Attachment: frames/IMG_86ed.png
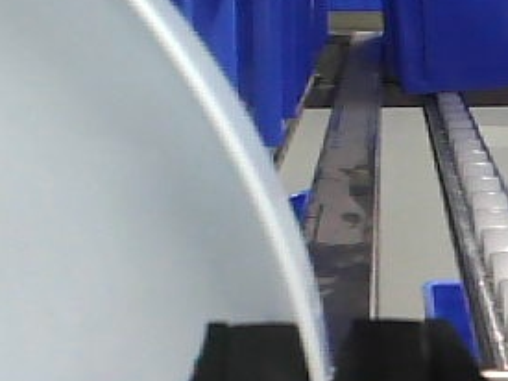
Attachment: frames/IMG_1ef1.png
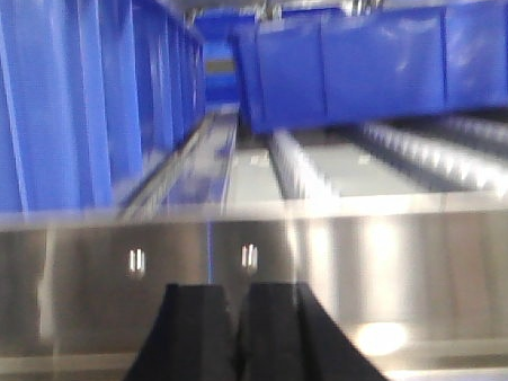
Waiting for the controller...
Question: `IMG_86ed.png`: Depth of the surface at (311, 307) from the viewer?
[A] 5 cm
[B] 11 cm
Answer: B

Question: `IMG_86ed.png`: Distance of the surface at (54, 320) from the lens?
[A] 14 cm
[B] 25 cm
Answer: A

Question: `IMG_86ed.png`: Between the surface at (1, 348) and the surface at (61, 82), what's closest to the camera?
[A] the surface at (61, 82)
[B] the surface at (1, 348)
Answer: A

